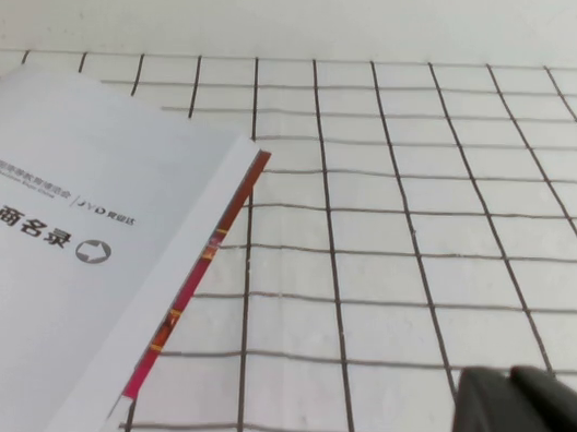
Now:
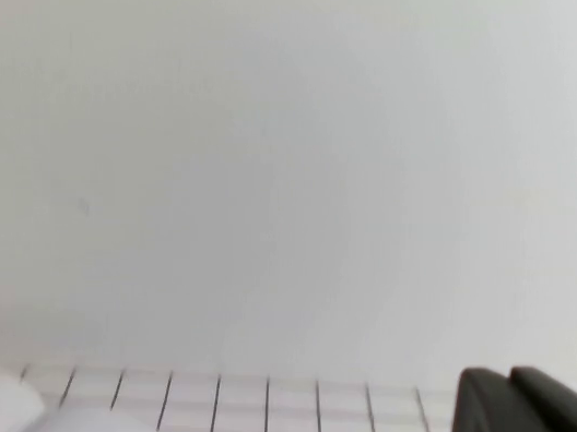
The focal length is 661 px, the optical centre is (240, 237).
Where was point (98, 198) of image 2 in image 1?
out of view
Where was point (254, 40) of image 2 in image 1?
out of view
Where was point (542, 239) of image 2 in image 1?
out of view
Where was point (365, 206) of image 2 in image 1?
out of view
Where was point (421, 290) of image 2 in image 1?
out of view
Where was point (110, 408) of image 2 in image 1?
[71, 83]
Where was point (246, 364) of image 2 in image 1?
[231, 43]
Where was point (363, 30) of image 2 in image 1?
out of view
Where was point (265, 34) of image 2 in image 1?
out of view
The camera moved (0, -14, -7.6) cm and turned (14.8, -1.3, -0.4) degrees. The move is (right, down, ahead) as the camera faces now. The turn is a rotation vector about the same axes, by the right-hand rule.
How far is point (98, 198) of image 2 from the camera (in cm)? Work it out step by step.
Match in image 1: out of view, so can't triangulate
Estimated depth ~ 58.9 cm
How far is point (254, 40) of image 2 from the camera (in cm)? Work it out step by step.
Match in image 1: out of view, so can't triangulate
Estimated depth ~ 52.0 cm
